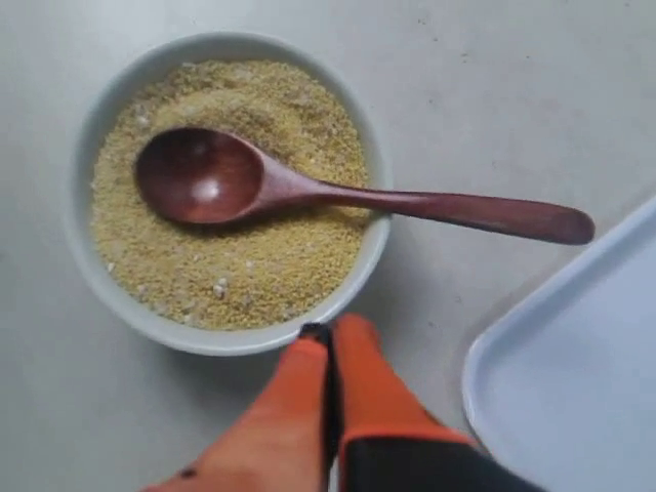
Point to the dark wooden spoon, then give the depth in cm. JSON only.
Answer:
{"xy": [309, 191], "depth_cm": 19.8}

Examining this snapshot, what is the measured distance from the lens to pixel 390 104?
0.27 metres

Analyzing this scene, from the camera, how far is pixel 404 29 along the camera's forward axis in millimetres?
273

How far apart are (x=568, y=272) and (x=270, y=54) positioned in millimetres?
173

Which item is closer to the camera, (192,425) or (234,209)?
(234,209)

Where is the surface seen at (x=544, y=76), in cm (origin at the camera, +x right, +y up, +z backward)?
(11.7, 7.9, -27.3)

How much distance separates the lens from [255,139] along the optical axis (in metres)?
0.21

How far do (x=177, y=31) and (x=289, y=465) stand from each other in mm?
253

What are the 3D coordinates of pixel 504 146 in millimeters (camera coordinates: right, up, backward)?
(93, 41, -265)

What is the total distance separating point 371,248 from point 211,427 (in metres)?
0.12

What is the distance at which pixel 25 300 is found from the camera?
0.24m

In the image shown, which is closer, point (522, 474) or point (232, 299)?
point (232, 299)

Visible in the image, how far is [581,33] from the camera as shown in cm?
27.8

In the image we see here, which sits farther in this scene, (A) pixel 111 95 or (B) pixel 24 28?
(B) pixel 24 28

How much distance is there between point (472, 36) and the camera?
274 millimetres

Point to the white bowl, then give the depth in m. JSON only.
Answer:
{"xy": [81, 154], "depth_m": 0.196}

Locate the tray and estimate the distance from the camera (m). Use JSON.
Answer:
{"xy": [574, 390], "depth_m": 0.245}

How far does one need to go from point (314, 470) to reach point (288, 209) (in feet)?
0.48

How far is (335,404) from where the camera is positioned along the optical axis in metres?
0.11

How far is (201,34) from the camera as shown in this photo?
0.20 meters
